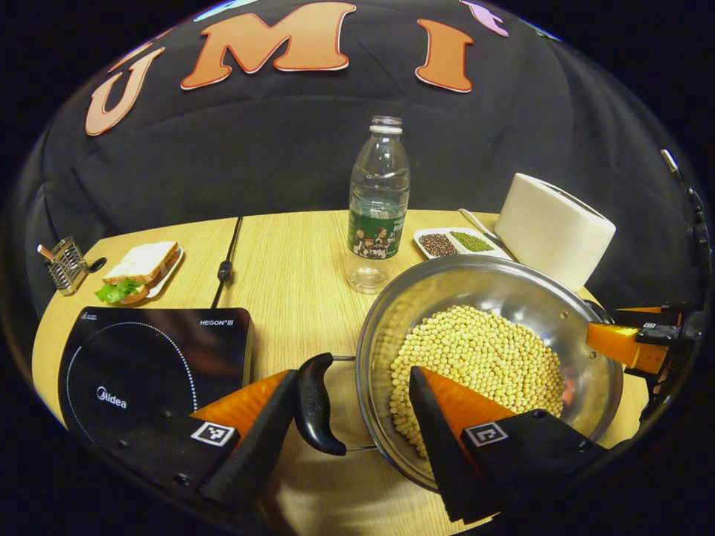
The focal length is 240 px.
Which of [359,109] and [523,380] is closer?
[523,380]

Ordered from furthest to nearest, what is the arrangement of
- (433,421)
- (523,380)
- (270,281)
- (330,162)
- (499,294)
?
1. (330,162)
2. (270,281)
3. (499,294)
4. (523,380)
5. (433,421)

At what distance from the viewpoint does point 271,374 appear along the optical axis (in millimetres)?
203

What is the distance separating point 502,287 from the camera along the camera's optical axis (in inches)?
9.53

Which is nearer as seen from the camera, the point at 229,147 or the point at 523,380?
the point at 523,380

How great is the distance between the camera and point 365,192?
21.8cm

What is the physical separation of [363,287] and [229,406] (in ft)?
0.762

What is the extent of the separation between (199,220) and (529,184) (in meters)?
0.715

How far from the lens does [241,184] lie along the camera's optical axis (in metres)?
0.429

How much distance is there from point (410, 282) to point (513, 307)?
6.00 inches

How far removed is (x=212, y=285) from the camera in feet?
0.981

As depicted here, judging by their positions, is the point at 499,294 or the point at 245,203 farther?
the point at 245,203

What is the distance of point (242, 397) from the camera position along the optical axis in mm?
99

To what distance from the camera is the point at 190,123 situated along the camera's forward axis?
29.7 centimetres

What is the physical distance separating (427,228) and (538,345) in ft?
1.074

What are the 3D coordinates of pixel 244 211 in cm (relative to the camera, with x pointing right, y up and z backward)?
(-25.7, 14.7, -48.8)

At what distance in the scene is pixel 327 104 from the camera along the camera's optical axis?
0.336 m

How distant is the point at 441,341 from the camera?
220mm

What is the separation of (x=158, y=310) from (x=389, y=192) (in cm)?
27.3

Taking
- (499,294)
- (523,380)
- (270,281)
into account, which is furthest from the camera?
(270,281)

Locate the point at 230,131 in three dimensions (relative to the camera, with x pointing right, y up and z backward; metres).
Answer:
(-0.241, 0.301, -0.338)

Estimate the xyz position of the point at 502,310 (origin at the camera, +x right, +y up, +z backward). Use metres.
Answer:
(0.176, -0.057, -0.247)

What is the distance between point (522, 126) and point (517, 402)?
0.607 m
